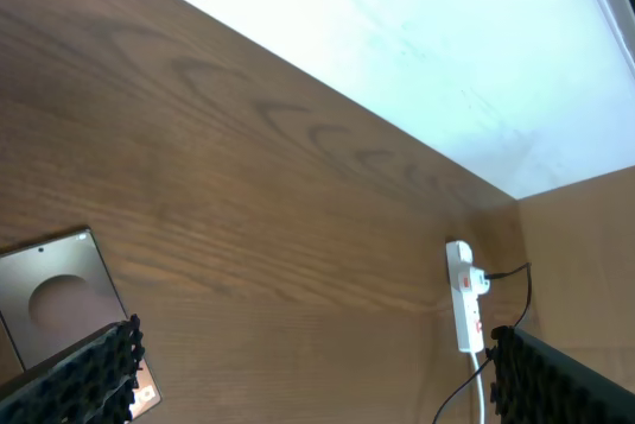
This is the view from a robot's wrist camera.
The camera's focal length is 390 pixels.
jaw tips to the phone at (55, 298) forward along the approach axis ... 6.6 in
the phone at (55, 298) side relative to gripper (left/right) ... left
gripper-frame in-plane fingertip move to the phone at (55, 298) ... 8.4 in left, 4.8 in down
